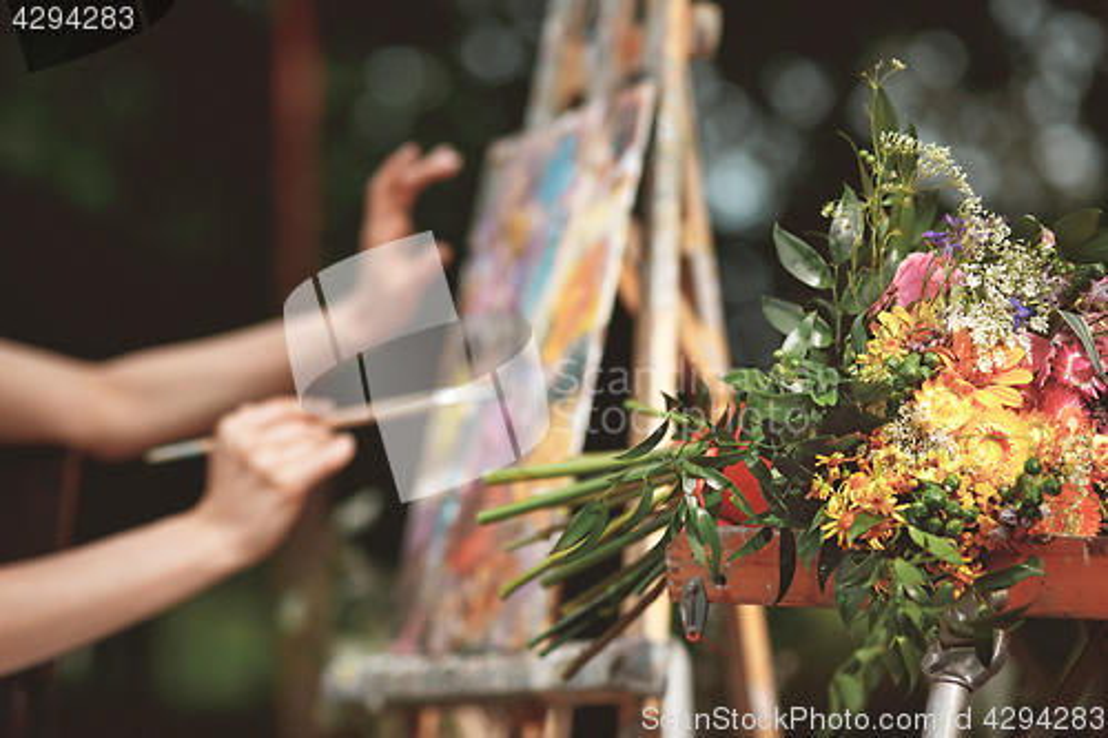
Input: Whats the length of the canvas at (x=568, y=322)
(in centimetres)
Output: 47.5 centimetres
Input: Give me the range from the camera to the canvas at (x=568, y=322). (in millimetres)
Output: 1064 millimetres
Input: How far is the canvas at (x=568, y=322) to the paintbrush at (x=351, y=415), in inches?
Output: 7.9 inches
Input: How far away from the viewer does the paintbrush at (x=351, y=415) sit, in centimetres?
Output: 110.7 centimetres
